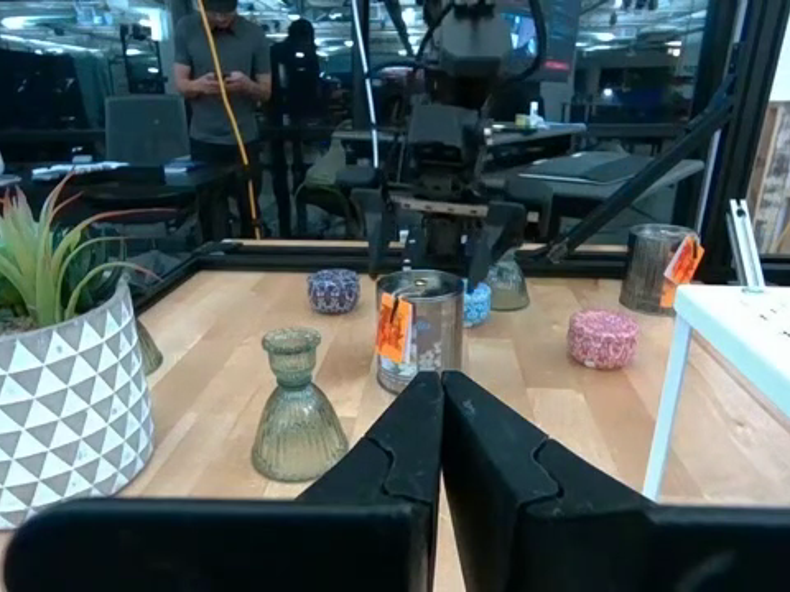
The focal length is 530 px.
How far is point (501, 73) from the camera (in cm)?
43.2
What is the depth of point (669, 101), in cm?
332.2
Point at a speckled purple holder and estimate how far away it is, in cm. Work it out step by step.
Pixel: (333, 282)
Endpoints: (308, 291), (357, 291)
Size in the image = 357 - 308 = 49 px
Actual size ≈ 5.8 cm
Distance from the camera = focal length · actual size / size in the image = 530 · 5.8 / 49 = 62.7 cm
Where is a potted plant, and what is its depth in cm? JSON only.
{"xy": [10, 359], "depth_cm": 28.3}
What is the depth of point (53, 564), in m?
0.036
